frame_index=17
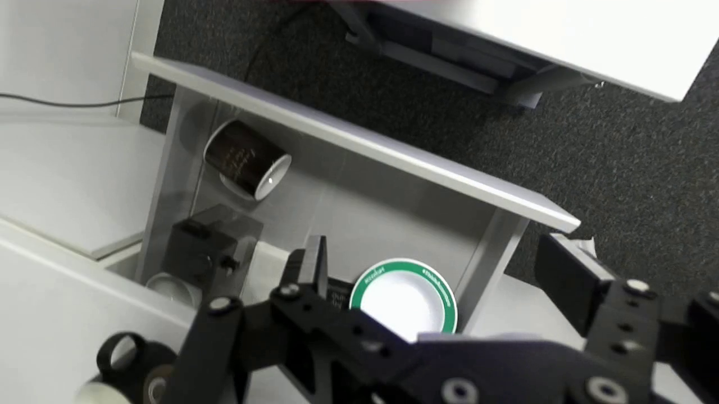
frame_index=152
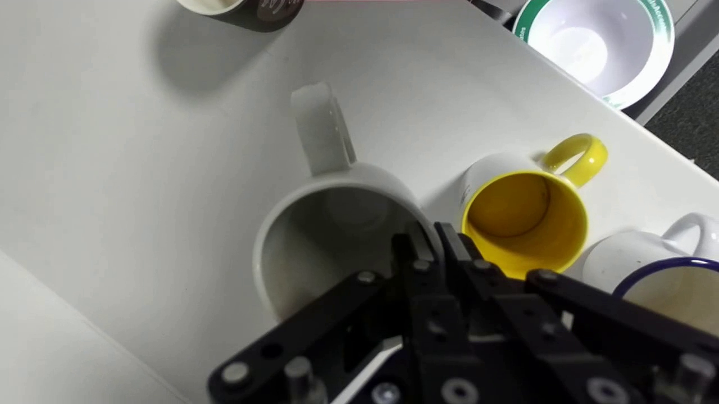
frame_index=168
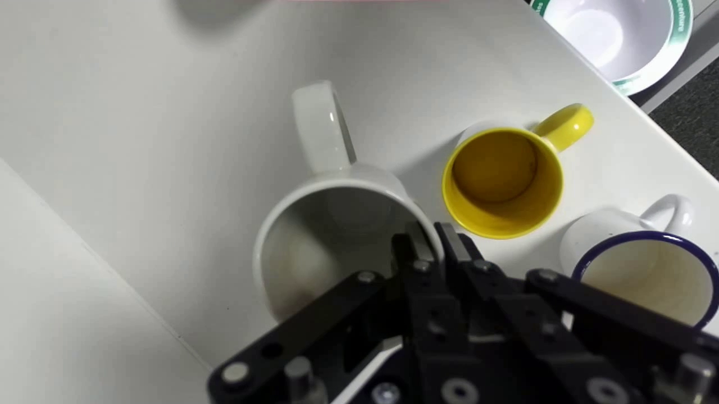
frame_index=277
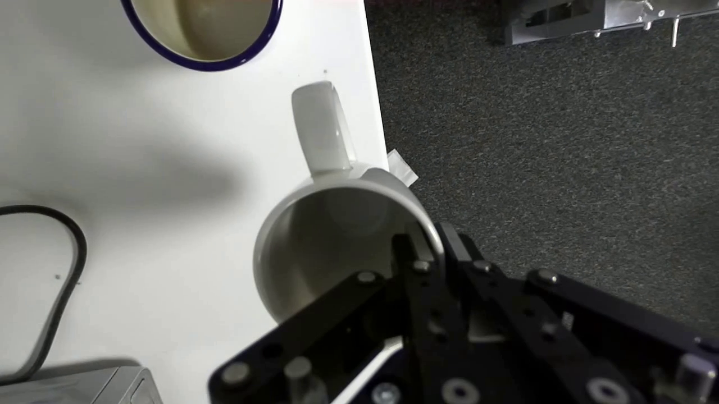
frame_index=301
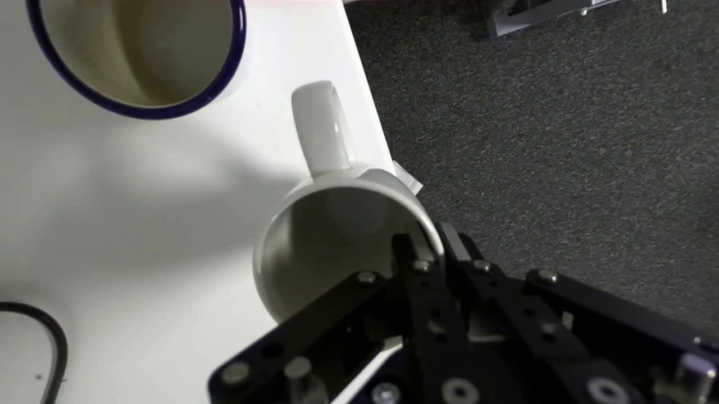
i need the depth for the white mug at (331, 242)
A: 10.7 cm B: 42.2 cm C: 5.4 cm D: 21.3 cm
D
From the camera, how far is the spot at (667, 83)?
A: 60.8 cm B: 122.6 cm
B
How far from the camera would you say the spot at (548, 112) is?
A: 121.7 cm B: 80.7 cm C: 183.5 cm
A
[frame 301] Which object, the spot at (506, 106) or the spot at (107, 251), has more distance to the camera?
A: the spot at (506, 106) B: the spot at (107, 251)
A
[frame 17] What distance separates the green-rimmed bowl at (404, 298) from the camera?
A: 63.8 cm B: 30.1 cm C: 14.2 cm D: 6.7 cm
A
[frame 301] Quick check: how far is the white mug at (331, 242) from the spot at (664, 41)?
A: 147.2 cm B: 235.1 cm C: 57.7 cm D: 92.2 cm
A
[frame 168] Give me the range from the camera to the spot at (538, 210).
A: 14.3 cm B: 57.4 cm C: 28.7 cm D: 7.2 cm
C
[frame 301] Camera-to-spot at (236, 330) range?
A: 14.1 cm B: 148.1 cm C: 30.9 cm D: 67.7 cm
C
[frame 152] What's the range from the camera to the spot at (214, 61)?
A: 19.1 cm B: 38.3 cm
B
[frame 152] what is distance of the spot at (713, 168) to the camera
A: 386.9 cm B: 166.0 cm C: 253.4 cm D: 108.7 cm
D
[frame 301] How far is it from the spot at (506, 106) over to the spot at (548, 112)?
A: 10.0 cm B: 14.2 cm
B
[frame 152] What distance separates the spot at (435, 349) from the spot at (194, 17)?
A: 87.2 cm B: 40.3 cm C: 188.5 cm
B
